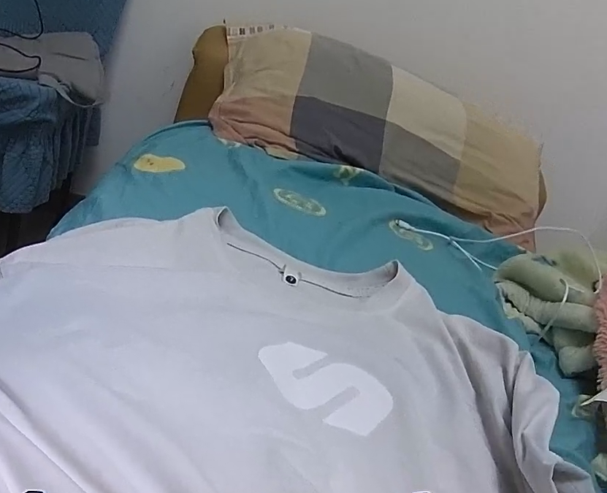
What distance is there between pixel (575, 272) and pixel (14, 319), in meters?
Best guess: 0.775 m.
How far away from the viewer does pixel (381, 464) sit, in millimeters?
About 303 mm.
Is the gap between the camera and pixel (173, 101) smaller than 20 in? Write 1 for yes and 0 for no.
0
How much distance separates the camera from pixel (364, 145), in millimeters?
About 973 mm from the camera.
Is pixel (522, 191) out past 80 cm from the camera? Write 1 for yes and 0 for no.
1
